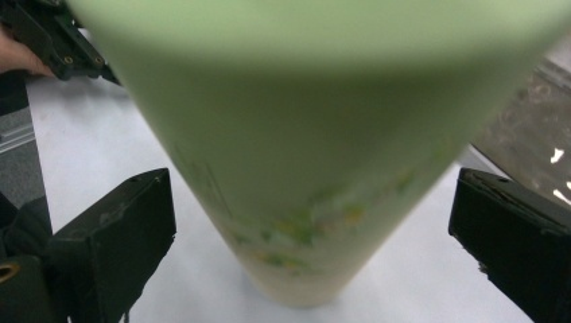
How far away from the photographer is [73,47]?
237mm

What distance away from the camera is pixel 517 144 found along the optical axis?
0.233 meters

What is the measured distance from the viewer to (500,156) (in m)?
0.223

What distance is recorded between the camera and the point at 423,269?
18.7 centimetres

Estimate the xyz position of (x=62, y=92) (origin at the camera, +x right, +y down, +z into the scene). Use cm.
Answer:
(-22.0, -6.8, 28.7)

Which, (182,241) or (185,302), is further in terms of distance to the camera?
(182,241)

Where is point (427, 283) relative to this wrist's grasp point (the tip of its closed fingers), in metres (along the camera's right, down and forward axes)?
(0.081, 0.070, 0.070)

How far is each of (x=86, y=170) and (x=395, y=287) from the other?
247mm

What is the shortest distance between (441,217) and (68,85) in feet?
1.177

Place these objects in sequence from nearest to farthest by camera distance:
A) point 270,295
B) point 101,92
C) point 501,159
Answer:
point 270,295
point 501,159
point 101,92

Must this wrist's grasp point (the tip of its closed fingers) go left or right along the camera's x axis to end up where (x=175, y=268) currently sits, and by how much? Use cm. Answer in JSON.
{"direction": "left", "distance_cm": 8.1}

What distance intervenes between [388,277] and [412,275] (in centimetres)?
1.6

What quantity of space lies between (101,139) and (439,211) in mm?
280

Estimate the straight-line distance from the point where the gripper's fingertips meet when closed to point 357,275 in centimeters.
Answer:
10.7

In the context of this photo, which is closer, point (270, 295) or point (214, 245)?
point (270, 295)

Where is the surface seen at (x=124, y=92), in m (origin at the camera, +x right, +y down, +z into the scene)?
(-0.156, -0.067, 0.283)

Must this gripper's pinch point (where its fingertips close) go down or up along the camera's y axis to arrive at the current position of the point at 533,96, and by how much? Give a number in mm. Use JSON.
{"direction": "up", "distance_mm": 65}

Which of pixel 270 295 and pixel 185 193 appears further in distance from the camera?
pixel 185 193

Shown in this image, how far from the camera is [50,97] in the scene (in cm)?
28.4

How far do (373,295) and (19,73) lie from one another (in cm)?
37.2

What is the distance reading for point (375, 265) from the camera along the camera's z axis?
0.622ft

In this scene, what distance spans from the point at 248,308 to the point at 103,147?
182 mm

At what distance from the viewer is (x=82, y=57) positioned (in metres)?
0.239

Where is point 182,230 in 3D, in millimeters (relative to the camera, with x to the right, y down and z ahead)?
(-73, 49, 207)

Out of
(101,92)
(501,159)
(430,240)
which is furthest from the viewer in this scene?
(101,92)

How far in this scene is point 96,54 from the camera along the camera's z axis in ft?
0.799

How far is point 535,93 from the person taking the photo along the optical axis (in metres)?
0.265
